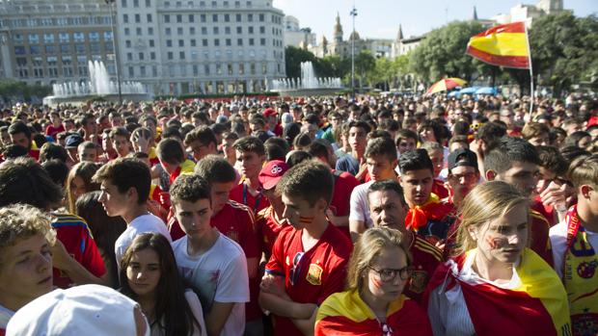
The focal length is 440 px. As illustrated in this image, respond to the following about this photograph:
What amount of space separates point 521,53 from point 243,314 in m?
12.2

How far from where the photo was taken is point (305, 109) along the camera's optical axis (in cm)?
1361

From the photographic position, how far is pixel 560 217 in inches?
140

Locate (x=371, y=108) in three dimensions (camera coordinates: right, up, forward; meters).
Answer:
(3.21, 2.64, 19.22)

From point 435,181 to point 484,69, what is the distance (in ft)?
163

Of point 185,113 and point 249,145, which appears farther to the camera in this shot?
point 185,113

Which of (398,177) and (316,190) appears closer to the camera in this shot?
(316,190)

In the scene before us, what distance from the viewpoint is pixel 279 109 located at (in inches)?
644

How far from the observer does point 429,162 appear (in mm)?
3928

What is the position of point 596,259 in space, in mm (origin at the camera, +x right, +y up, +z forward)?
(1928, -594, 2824)

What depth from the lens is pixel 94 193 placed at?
375 centimetres

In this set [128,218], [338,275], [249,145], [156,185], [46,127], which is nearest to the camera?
[338,275]

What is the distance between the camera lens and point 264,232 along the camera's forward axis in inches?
152

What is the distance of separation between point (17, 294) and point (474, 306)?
245 centimetres

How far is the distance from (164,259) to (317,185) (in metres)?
1.11

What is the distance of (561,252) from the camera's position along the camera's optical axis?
116 inches

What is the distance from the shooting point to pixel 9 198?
10.0 ft

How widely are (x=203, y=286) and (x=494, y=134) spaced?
4880mm

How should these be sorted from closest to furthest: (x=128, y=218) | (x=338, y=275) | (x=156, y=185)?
(x=338, y=275), (x=128, y=218), (x=156, y=185)

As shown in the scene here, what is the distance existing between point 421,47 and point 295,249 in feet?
197

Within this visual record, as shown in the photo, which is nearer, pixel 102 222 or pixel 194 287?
pixel 194 287

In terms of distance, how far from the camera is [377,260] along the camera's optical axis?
239 centimetres

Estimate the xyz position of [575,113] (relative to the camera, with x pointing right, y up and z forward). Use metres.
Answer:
(7.74, 1.54, 12.20)
